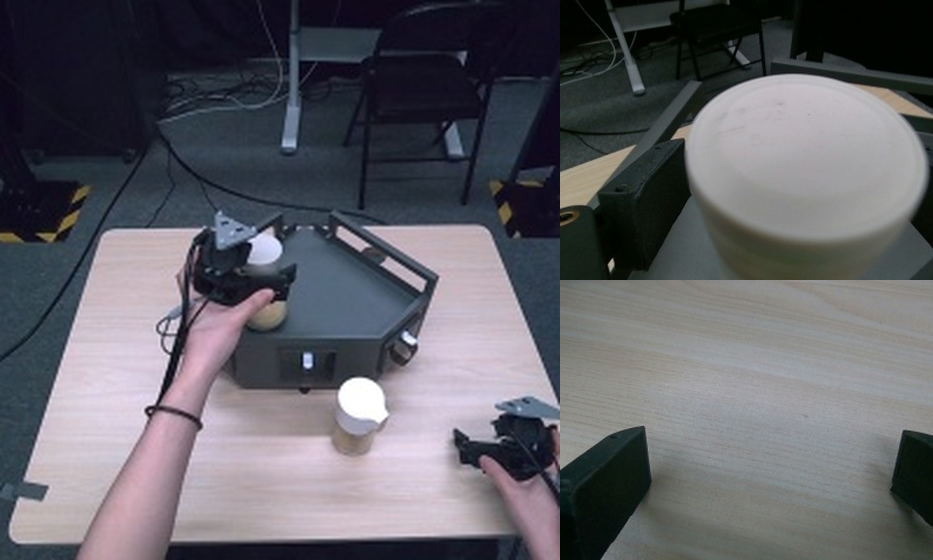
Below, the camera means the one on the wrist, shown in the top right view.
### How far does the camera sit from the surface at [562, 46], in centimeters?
I'd estimate 231.1 centimeters.

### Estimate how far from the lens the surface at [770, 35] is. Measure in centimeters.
That's 279.4 centimeters.

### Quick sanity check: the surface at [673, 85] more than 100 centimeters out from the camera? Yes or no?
Yes

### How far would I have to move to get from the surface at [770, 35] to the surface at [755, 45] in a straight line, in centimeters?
About 28.9 centimeters apart.

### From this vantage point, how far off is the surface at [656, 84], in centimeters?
It's 214.2 centimeters away.

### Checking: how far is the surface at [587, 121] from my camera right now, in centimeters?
About 178.9 centimeters.

